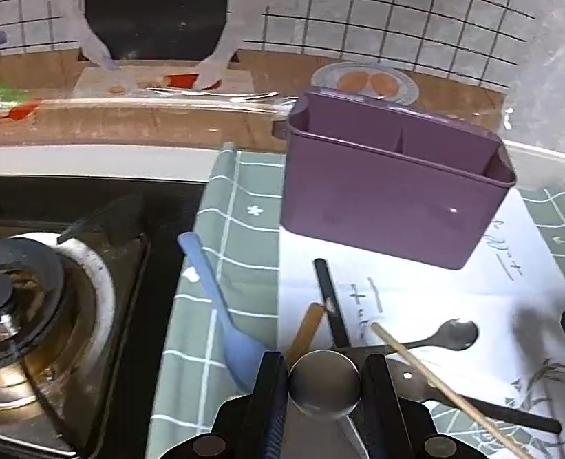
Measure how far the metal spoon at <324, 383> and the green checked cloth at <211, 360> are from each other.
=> about 169 mm
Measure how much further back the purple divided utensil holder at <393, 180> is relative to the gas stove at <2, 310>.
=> about 76 mm
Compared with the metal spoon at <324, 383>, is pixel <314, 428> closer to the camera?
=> no
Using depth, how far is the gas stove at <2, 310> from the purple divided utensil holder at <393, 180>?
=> about 306 mm
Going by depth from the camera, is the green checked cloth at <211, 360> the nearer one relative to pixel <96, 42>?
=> yes
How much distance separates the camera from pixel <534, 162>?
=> about 464 mm
